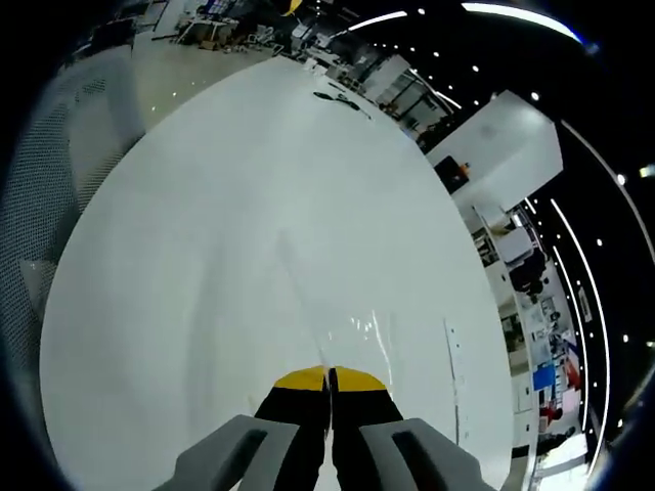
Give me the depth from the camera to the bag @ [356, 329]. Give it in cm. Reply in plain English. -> The z-distance from the camera to the bag @ [356, 329] is 24.5 cm.
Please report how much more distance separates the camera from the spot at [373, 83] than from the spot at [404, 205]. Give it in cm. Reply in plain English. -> From the camera, the spot at [373, 83] is more distant than the spot at [404, 205] by 384.2 cm.
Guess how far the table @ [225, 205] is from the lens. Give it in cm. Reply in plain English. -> The table @ [225, 205] lies at roughly 22.0 cm from the camera.
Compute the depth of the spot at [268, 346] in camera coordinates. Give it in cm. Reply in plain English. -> The distance between the lens and the spot at [268, 346] is 17.9 cm.
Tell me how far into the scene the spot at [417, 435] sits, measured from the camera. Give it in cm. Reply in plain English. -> The spot at [417, 435] has a depth from the camera of 4.7 cm.
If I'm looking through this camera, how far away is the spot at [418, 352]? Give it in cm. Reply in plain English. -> The spot at [418, 352] sits 29.0 cm from the camera.
